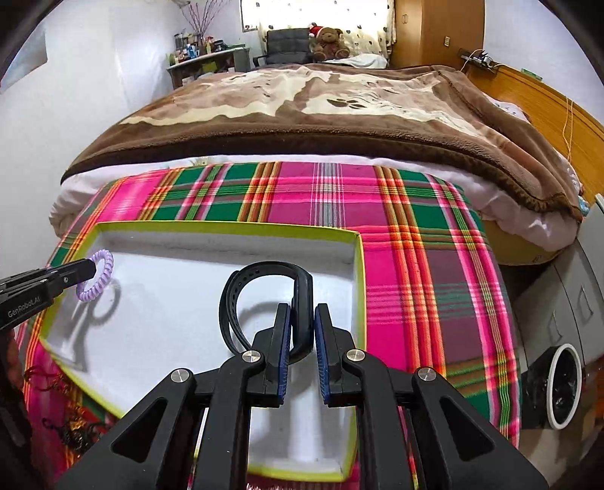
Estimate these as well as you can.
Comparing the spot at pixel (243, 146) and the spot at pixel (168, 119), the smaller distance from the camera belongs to the spot at pixel (243, 146).
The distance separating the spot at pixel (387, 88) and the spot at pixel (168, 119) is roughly 37 inches.
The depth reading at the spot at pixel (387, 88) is 32 inches.
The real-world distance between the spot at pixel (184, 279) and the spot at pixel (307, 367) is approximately 5 inches.
